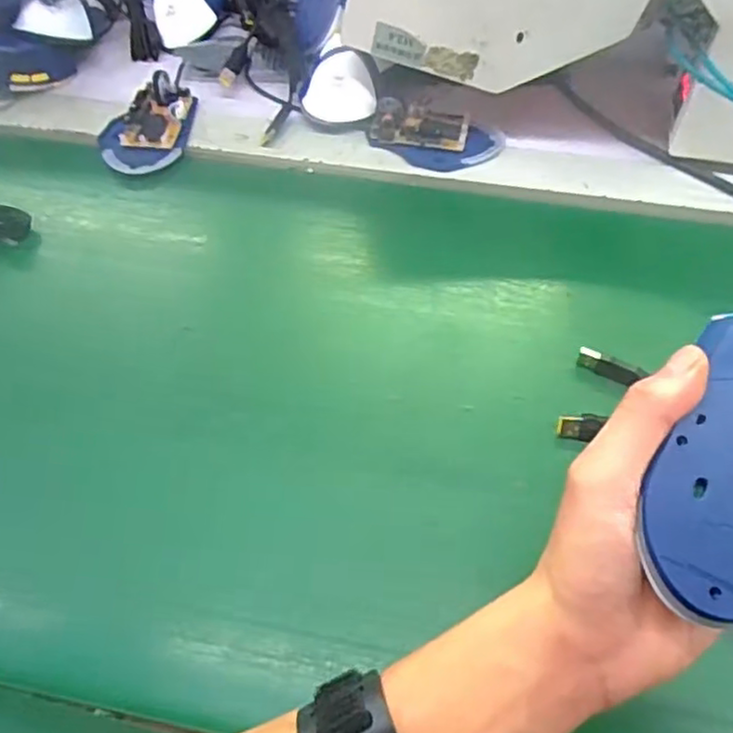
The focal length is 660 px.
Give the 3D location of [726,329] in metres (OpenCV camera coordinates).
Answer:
(0.140, -0.014, 0.256)

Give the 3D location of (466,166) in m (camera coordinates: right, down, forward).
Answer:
(0.084, -0.167, 0.551)

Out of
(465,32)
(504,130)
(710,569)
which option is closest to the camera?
(710,569)

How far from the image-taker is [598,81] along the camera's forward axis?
2.053 ft

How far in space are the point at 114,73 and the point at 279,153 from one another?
232 mm

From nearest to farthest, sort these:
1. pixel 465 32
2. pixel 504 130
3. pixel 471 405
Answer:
pixel 471 405 → pixel 465 32 → pixel 504 130

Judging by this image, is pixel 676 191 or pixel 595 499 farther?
pixel 676 191

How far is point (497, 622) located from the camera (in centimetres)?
25.8

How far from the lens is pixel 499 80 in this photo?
0.52 meters

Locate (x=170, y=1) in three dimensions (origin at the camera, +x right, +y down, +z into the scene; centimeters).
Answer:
(-19.7, -36.8, 66.4)

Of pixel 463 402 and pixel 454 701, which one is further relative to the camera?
pixel 463 402

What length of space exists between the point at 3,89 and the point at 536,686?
667mm

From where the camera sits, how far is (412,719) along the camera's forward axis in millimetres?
245

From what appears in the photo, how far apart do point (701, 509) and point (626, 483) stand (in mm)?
28

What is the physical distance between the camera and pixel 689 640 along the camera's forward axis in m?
0.26

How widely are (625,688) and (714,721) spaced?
0.345ft

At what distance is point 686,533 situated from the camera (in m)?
0.24

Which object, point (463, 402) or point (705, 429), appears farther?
point (463, 402)

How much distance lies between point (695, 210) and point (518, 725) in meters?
0.41

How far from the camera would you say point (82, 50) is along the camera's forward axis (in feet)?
2.14

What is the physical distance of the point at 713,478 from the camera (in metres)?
0.24

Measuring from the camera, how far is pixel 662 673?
0.836 feet

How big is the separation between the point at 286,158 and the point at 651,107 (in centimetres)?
33.4
